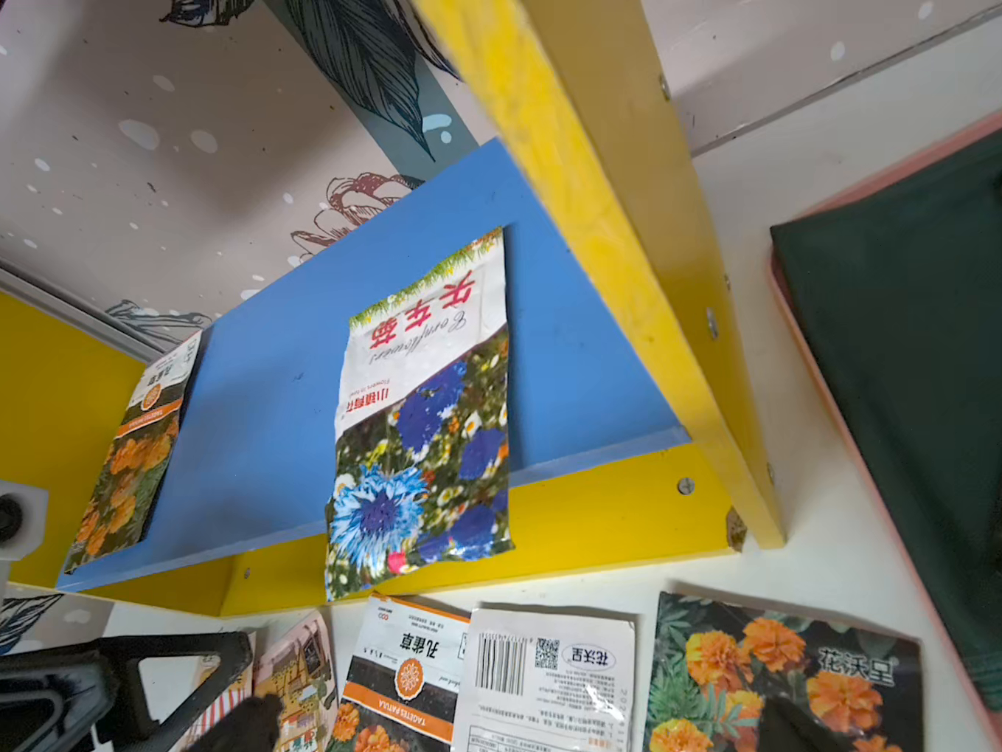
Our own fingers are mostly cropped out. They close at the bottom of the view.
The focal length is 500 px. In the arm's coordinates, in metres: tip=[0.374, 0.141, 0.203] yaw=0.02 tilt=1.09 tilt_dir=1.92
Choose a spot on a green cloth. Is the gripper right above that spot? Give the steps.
Green cloth: at (950, 443)
Where the gripper would land: (721, 745)
Offset right in the image ≈ 0.124 m
Offset up in the image ≈ 0.112 m
Image right, in the arm's axes = (cos(yaw), sin(yaw)) = (cos(0.02), sin(0.02)) = (1.000, 0.020)
Image up, in the arm's axes = (-sin(yaw), cos(yaw)) = (-0.020, 1.000)
Move = offset right * image right + offset up * image up = 0.124 * (1.000, 0.020) + 0.112 * (-0.020, 1.000) = (0.122, 0.114) m
Goal = tip + move = (0.374, 0.141) + (0.122, 0.114) = (0.496, 0.255) m
Length of the move = sqrt(0.122^2 + 0.114^2) = 0.167 m
Lined up (within 0.02 m)? 0.167 >= 0.02, so no
